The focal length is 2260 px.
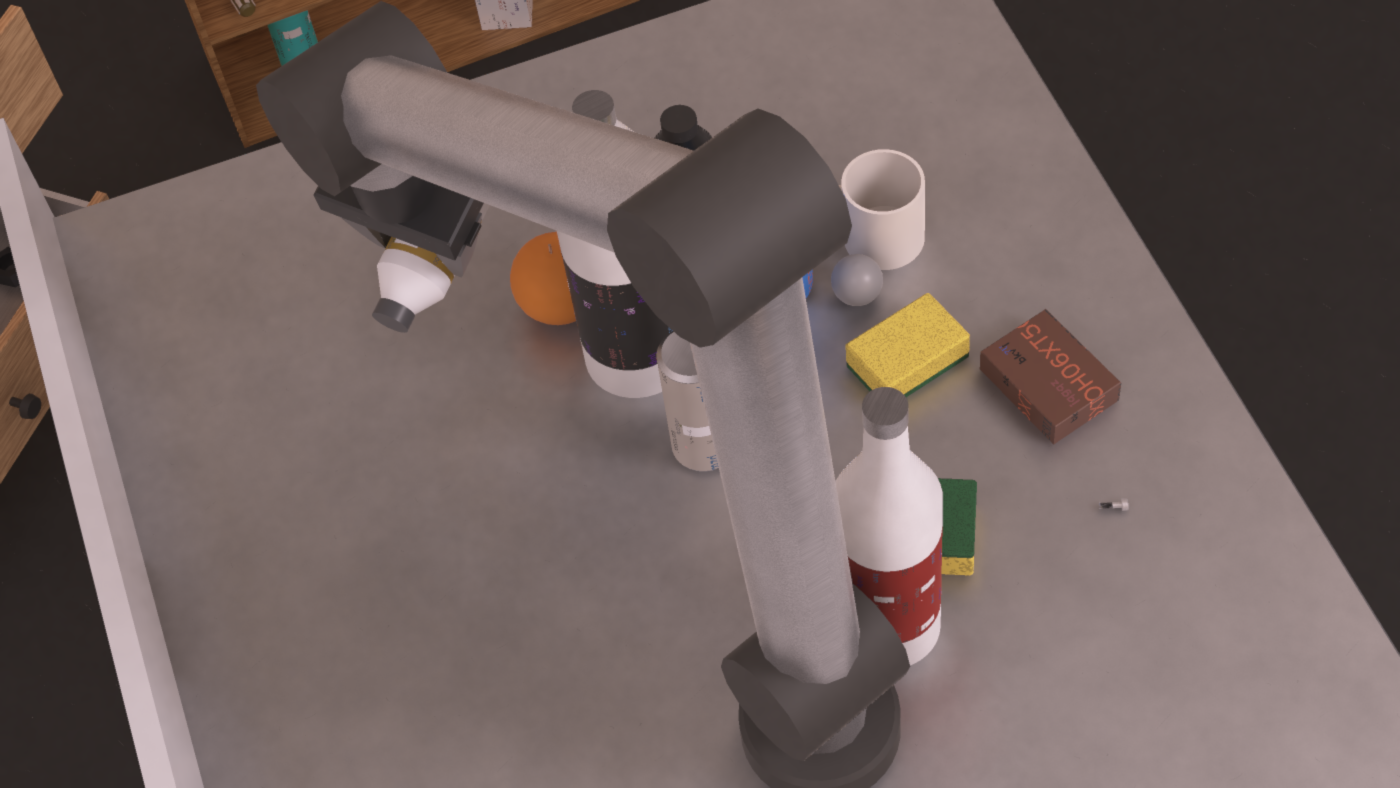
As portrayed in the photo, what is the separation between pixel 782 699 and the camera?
152.4 cm

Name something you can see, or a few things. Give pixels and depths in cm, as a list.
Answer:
- bottle [894,524]: 152.7 cm
- sponge [908,347]: 181.2 cm

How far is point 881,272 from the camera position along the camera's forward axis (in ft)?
6.101

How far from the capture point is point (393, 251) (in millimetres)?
1712

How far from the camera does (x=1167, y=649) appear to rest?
1.681 meters

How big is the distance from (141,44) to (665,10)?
2.258 feet

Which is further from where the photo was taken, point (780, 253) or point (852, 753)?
point (852, 753)

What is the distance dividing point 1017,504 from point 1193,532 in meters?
0.135

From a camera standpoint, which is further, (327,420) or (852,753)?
(327,420)

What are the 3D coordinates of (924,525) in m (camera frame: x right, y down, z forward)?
(0.152, 0.089, 1.537)

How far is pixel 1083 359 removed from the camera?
179.7 cm

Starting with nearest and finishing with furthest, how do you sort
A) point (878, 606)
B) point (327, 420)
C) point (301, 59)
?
1. point (301, 59)
2. point (878, 606)
3. point (327, 420)

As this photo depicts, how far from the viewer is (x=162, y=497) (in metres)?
1.827

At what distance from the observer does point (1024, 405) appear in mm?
1794

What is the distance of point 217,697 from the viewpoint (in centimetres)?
172.3

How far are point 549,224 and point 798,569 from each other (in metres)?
0.280

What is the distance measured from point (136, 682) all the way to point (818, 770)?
48.6 centimetres

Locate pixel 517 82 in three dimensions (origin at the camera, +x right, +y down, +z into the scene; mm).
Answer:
(-165, -281, 2043)
